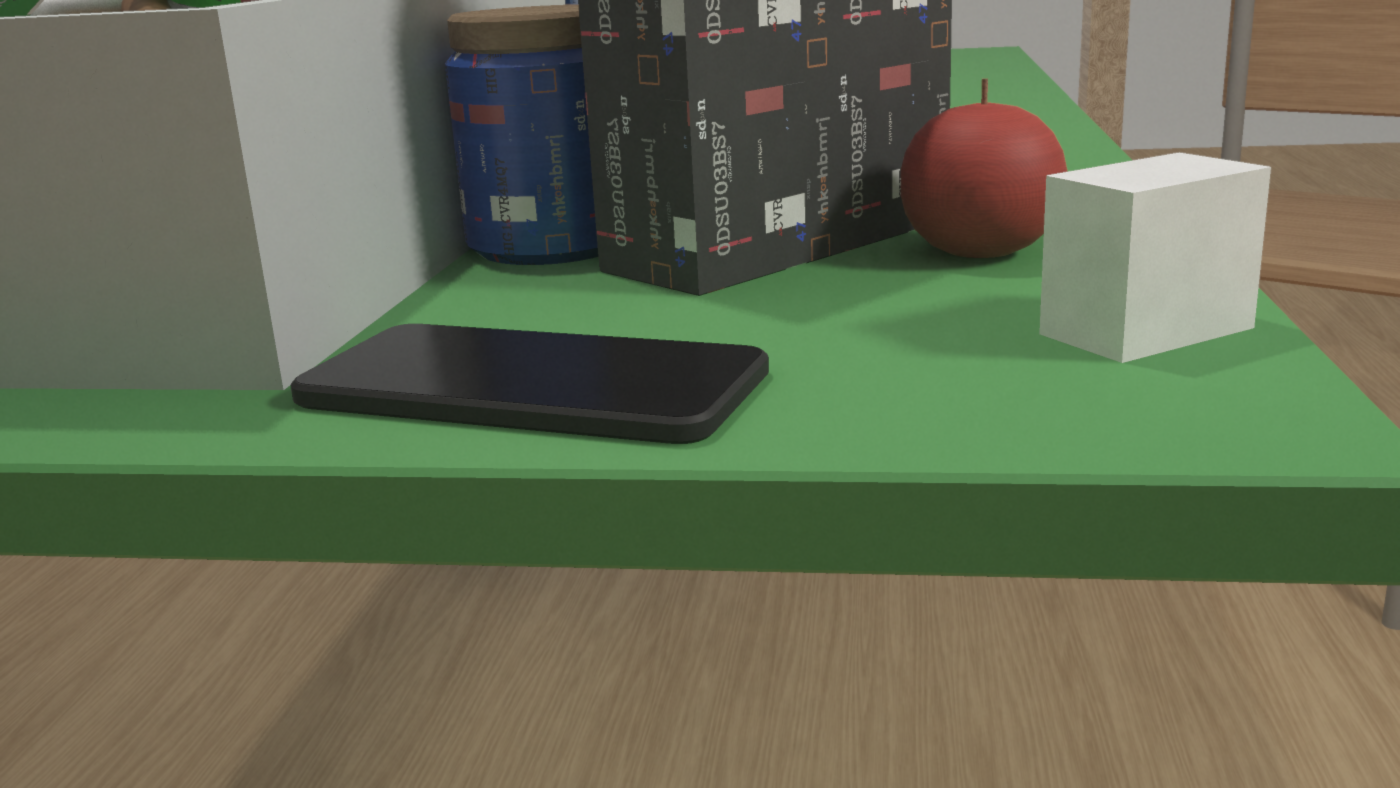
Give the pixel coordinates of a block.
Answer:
(1152, 253)

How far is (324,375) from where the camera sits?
0.40 metres

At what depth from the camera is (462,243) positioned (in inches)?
22.96

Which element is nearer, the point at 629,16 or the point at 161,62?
the point at 161,62

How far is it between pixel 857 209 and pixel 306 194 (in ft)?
0.77

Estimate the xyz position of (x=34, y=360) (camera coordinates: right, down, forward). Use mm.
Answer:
(-224, -11, 428)

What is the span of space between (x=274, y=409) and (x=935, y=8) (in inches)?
13.11

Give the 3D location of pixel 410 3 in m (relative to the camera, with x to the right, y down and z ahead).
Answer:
(-0.119, -0.160, 0.521)

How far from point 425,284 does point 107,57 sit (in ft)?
0.57

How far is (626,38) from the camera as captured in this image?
48.7 centimetres

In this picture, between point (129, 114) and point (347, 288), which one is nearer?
point (129, 114)

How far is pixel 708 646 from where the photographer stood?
1.66 meters

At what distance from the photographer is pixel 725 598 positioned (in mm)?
1772

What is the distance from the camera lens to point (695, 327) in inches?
18.08

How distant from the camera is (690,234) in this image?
490 mm

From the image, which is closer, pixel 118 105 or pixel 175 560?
pixel 118 105

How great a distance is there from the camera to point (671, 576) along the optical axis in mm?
1840
